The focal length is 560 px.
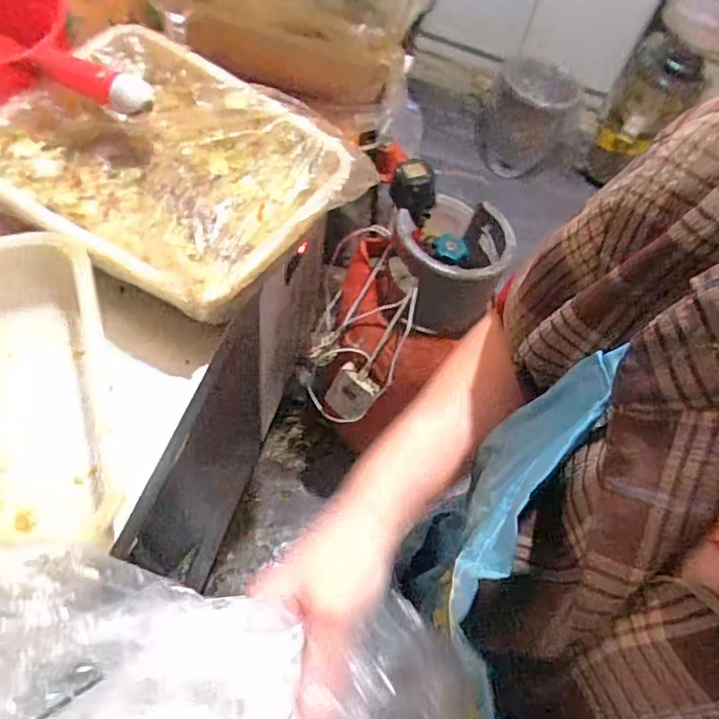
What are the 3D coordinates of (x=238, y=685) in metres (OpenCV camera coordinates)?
(-0.045, 0.124, 0.212)

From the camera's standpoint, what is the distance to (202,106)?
58.5cm

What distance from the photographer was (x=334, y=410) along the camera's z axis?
1.036m

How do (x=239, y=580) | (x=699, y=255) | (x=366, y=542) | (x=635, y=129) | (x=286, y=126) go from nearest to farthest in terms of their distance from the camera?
1. (x=699, y=255)
2. (x=366, y=542)
3. (x=286, y=126)
4. (x=239, y=580)
5. (x=635, y=129)

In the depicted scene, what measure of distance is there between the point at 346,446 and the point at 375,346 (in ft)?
1.517

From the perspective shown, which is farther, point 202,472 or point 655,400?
point 202,472

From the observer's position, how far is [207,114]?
1.912 feet

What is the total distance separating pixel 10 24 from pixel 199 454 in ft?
2.766

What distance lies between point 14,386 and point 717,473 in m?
0.537

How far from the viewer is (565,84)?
2.029 meters

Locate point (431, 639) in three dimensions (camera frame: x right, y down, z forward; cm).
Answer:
(4.1, 15.8, 30.9)

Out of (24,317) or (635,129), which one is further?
(635,129)

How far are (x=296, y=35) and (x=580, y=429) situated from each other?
0.612 metres

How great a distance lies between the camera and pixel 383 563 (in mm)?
316

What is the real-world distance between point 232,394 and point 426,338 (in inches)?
22.49

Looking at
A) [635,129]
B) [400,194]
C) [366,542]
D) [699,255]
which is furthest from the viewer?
[635,129]

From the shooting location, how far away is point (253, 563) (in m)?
1.189

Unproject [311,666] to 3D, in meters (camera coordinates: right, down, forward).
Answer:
(-0.024, 0.157, 0.284)

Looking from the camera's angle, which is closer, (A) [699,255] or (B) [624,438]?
(B) [624,438]

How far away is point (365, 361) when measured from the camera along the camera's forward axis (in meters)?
0.940

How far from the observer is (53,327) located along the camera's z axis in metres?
0.535

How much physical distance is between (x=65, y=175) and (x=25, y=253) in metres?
0.102

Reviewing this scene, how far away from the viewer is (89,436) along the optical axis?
0.507 m
